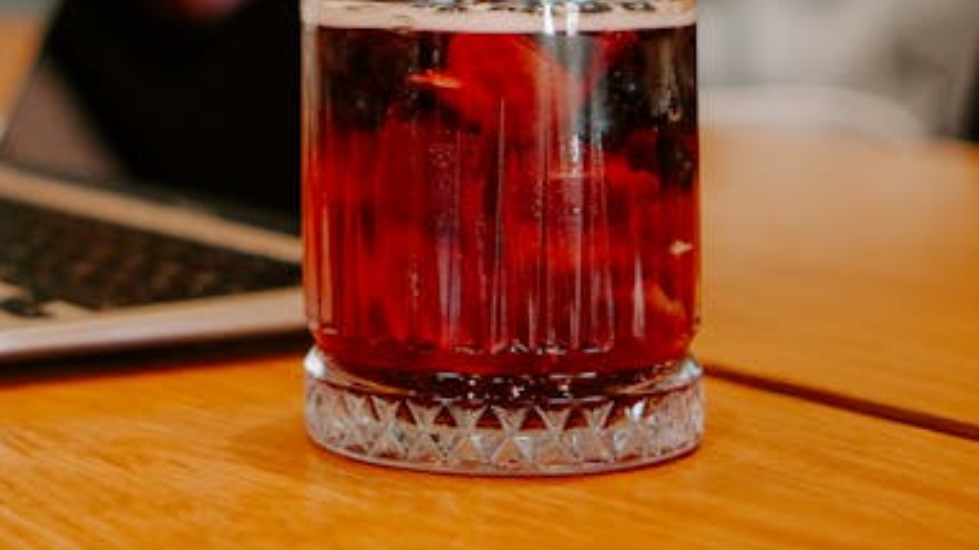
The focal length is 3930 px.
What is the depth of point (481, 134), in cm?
78.8
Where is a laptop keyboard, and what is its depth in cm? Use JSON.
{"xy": [3, 250], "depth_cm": 98.2}
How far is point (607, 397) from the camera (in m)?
0.789
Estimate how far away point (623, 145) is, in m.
0.792
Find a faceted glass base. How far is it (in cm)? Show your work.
Position in the image: (507, 422)
Edge pixels: (304, 417), (702, 425)
Size in the image = sqrt((702 - 304)^2 + (425 - 417)^2) = 398 px
True size: about 8.0 cm
Depth = focal length * true size / size in the image = 3930 * 8.0 / 398 = 79.0 cm
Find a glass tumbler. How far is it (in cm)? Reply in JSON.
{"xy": [499, 219], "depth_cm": 78.3}
